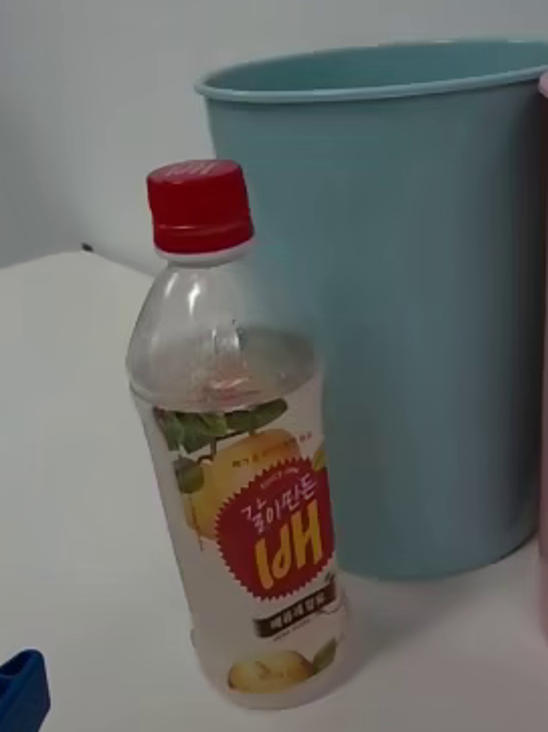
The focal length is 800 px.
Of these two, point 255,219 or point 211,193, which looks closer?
point 211,193

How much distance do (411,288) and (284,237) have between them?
53mm

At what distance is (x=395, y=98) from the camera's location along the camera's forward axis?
27.3cm

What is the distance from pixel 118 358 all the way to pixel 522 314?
40.1 cm

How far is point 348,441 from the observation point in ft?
1.13

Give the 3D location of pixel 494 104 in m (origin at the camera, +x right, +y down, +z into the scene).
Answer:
(0.076, -0.090, 0.277)

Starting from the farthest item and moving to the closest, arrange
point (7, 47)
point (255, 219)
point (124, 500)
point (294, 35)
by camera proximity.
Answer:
1. point (7, 47)
2. point (294, 35)
3. point (124, 500)
4. point (255, 219)

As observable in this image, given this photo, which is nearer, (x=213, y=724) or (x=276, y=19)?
(x=213, y=724)

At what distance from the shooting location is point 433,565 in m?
0.37

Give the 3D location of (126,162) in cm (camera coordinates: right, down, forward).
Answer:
(-14.0, -19.3, 79.7)

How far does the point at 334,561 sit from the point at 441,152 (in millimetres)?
155

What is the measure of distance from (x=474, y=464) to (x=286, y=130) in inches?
6.33

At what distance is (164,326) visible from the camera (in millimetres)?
259

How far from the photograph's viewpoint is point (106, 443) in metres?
0.53

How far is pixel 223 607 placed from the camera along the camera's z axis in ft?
0.96

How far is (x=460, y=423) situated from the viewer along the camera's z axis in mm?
333

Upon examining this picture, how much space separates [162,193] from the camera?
24.5 centimetres

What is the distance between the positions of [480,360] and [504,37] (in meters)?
0.19

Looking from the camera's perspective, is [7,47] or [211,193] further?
[7,47]

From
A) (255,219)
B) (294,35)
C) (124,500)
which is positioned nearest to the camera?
(255,219)

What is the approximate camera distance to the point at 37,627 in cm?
37.8

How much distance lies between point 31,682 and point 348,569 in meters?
0.27

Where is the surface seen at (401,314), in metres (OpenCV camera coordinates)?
(0.050, -0.020, 0.310)
